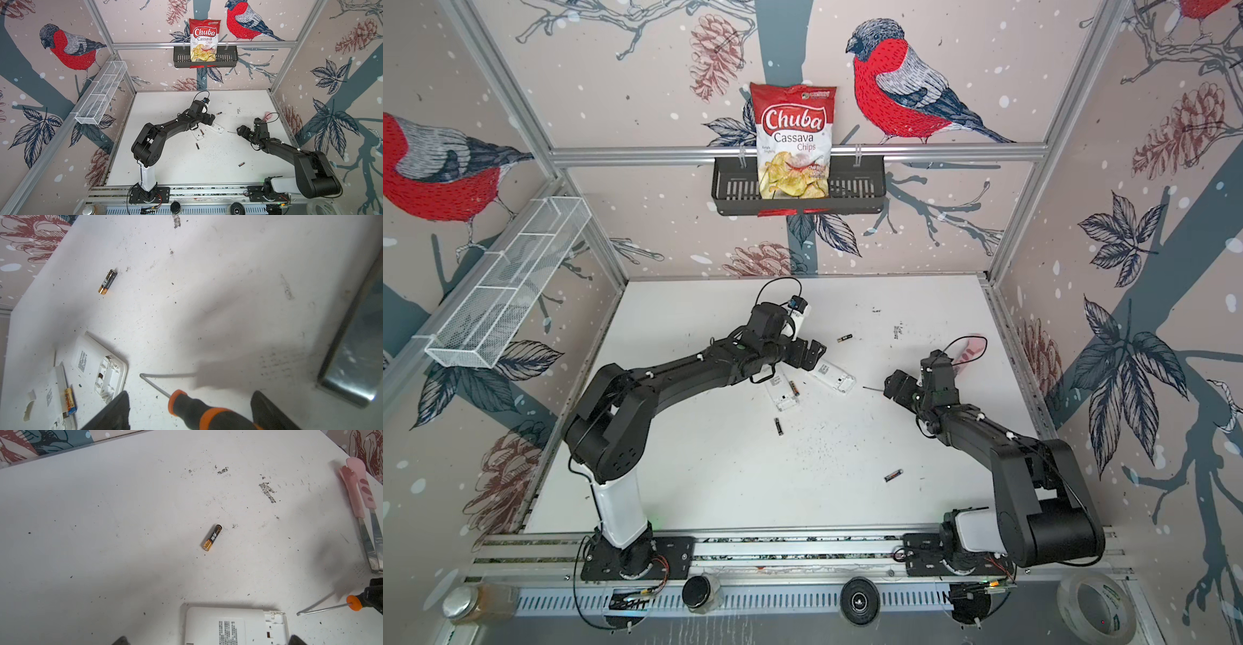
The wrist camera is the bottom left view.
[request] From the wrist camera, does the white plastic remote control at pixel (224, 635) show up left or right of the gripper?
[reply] right
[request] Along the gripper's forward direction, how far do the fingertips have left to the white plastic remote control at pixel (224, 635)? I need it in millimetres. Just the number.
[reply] 63
